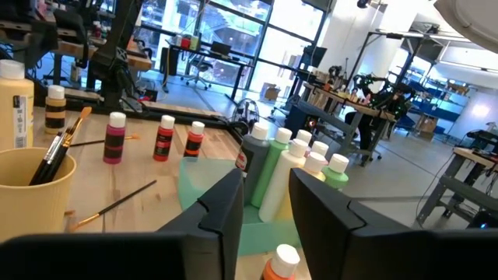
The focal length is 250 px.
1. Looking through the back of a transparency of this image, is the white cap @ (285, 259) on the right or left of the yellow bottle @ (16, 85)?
left
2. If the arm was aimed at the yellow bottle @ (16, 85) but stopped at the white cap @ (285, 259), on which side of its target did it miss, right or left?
right
